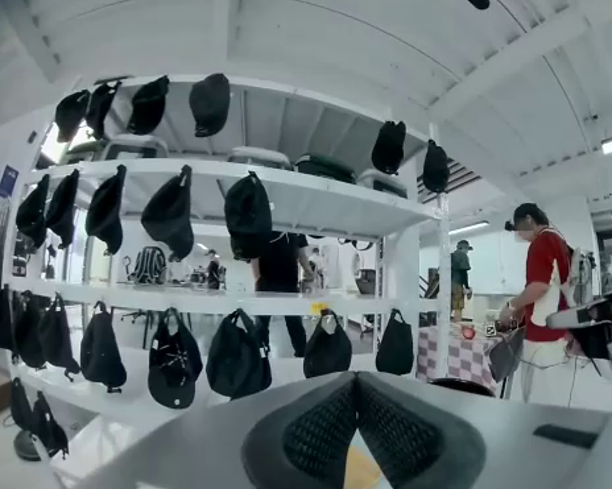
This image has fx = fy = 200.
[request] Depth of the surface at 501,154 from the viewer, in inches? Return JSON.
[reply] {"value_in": 71.2}
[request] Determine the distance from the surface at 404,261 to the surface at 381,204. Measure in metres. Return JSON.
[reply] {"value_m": 0.629}
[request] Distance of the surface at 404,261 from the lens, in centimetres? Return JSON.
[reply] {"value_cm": 120.1}
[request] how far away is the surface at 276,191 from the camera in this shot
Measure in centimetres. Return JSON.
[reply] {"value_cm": 75.8}
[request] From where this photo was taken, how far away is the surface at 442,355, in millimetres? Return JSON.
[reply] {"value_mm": 654}
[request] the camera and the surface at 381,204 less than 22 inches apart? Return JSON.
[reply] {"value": false}
